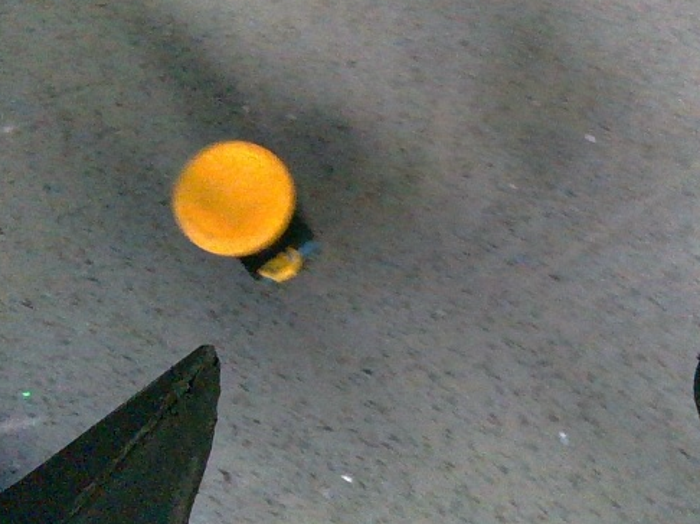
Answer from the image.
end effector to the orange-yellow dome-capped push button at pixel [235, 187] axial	8.6 centimetres
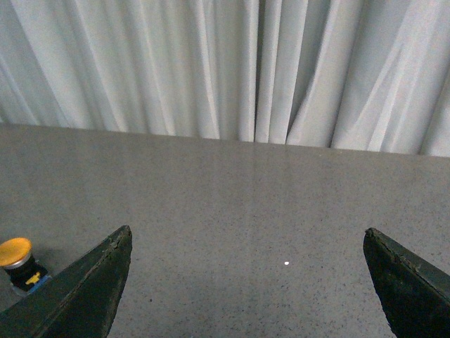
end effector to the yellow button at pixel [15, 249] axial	15.0 centimetres
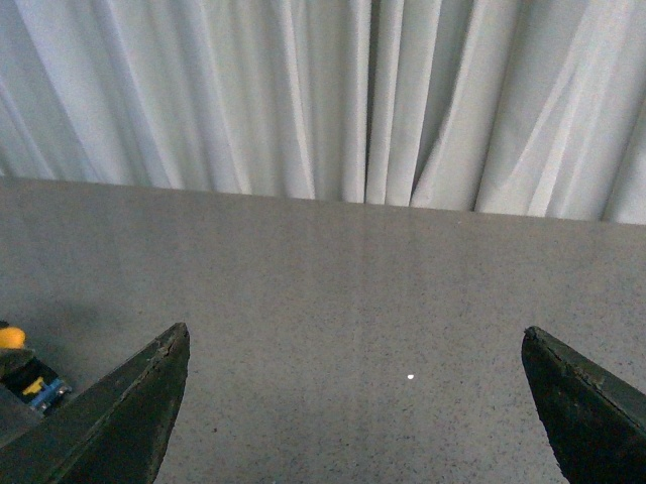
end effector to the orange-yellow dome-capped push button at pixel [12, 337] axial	16.6 centimetres
